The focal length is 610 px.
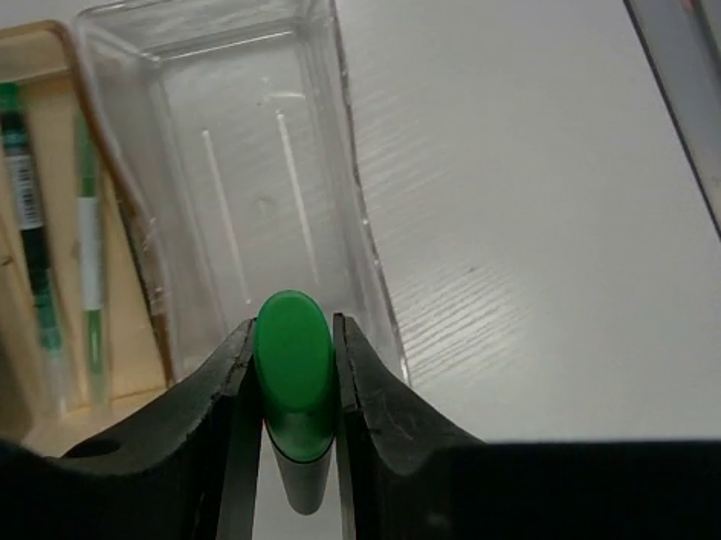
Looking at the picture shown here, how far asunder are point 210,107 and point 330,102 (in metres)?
0.051

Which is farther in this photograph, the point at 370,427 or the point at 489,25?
the point at 489,25

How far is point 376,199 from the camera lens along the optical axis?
270 millimetres

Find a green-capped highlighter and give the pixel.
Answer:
(292,366)

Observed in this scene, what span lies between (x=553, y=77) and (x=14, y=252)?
248 millimetres

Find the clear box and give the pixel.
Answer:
[229, 142]

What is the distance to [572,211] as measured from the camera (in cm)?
28.6

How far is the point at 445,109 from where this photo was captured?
0.872ft

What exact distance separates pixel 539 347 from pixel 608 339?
0.035 m

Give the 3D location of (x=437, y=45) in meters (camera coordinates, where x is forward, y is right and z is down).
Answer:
(0.259, 0.033, -0.097)

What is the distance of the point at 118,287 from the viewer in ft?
0.849

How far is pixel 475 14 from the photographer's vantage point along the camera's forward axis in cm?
25.8

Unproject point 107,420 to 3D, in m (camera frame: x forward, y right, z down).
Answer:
(0.273, -0.117, 0.070)

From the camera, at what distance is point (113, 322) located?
0.262 m

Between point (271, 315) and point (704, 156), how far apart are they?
0.847 ft

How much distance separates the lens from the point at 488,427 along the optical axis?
30.6 centimetres

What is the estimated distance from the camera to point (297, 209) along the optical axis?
26.6cm

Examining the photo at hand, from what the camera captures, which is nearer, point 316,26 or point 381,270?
point 316,26
